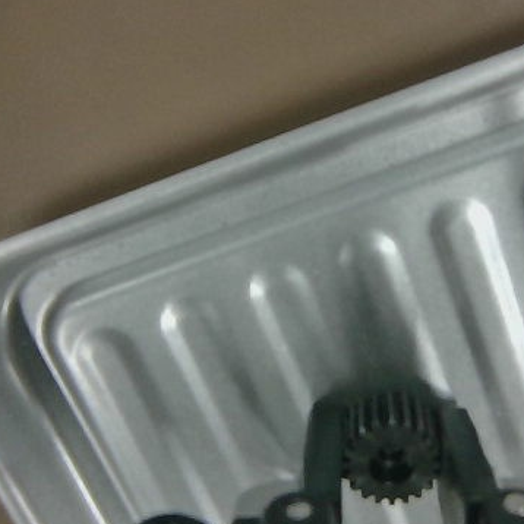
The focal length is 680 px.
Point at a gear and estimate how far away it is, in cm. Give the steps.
Position in the image: (391, 426)
Edges: (391, 393), (391, 502)
Span in pixels = 502 - 393 = 109 px
Real span: about 2.2 cm
Depth = focal length * real span / span in pixels = 680 * 2.2 / 109 = 13.7 cm
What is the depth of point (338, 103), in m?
0.134
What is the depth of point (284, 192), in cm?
13.6
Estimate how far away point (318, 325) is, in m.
0.144
